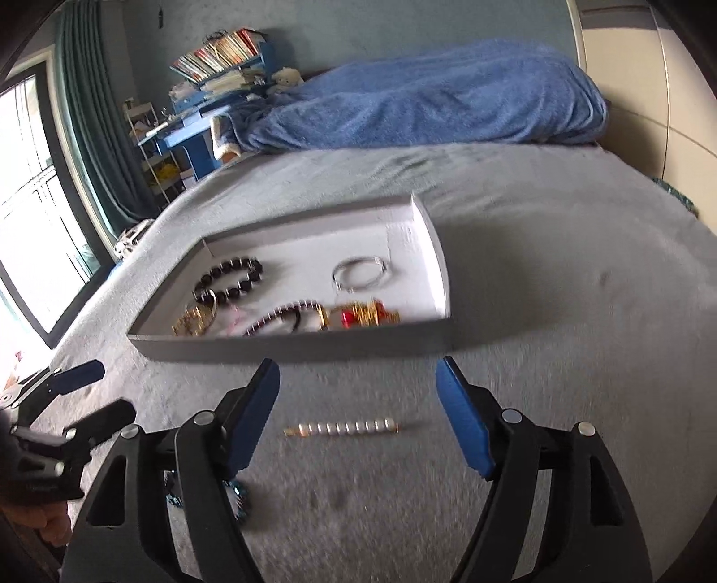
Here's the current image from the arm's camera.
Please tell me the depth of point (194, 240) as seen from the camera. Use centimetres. It's roughly 43.4 cm from the lens.
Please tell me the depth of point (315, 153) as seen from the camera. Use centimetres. It's roughly 77.1 cm from the lens.
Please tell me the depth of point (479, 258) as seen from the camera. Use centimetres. It's roughly 24.6 cm from the lens.
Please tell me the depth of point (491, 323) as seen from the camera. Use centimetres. It's roughly 18.6 cm from the lens.
